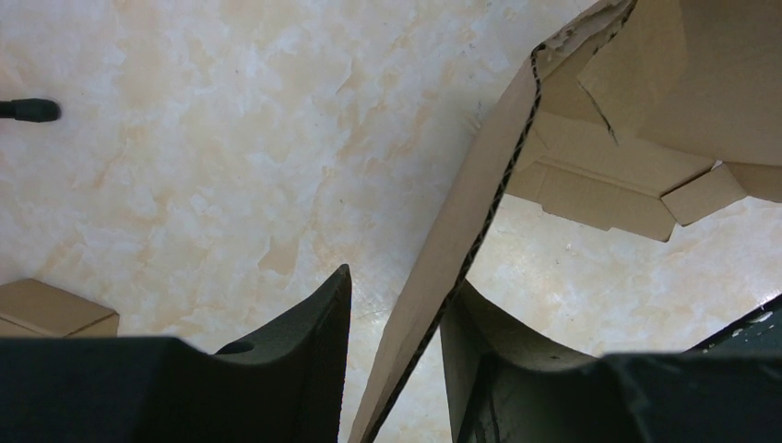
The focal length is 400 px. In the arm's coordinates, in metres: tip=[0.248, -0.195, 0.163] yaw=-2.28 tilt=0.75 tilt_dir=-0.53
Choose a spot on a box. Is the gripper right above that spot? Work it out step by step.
Box: at (41, 311)
Where the gripper would land: (430, 220)
Error right in the image ≈ -0.314 m
Error up in the image ≈ -0.077 m
Image right, in the arm's axes = (cos(yaw), sin(yaw)) = (cos(-2.28), sin(-2.28)) = (-0.651, -0.759)
Image up, in the arm's axes = (-sin(yaw), cos(yaw)) = (0.759, -0.651)
Move = error right × image right + error up × image up = -0.314 × (-0.651, -0.759) + (-0.077) × (0.759, -0.651) = (0.146, 0.288) m
Target = tip + move = (0.248, -0.195) + (0.146, 0.288) = (0.394, 0.093) m
Distance to move = √(0.146² + 0.288²) = 0.323 m
Lined up (within 0.02 m)? 0.323 ≥ 0.02, so no
